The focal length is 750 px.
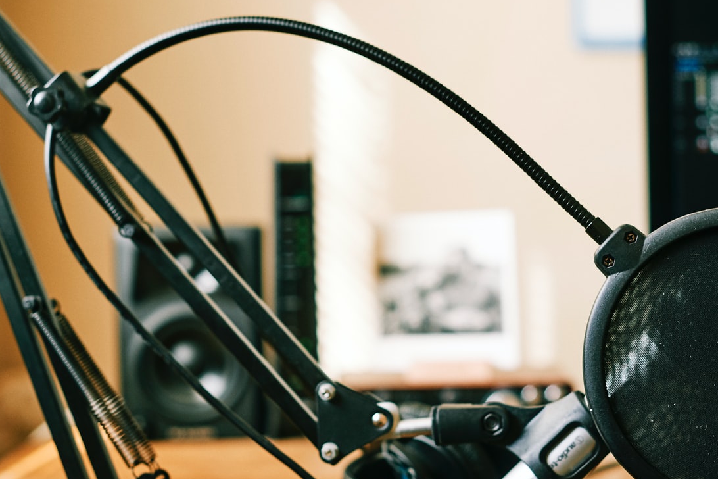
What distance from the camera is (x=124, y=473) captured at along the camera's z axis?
817 millimetres

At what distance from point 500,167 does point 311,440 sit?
2.66 ft

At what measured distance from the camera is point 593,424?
0.42 meters

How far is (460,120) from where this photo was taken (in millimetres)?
1223

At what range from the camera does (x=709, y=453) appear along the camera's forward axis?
15.6 inches

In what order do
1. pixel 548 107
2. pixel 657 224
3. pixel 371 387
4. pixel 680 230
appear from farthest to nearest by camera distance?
1. pixel 548 107
2. pixel 371 387
3. pixel 657 224
4. pixel 680 230

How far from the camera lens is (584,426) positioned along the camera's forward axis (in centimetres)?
42

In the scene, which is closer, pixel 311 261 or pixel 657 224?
pixel 657 224

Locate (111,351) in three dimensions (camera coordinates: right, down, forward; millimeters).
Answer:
(-395, 181, 1242)

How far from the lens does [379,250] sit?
3.99 feet

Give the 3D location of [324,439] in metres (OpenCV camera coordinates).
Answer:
(-0.02, 0.13, 0.48)

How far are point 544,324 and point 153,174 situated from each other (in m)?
0.68

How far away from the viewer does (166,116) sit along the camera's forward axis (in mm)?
1249

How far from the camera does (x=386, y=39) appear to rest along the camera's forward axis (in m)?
1.23

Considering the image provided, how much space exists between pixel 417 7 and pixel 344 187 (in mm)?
317

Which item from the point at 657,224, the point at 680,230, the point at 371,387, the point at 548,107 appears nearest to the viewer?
the point at 680,230

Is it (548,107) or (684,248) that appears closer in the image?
(684,248)

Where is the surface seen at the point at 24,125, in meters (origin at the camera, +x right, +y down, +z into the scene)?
(-0.53, -0.18, 1.26)

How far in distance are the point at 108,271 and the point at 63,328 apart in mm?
725

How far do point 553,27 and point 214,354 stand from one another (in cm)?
75

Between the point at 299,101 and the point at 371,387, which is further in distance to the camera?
the point at 299,101

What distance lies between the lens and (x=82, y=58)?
1251mm

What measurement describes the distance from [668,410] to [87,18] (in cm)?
114
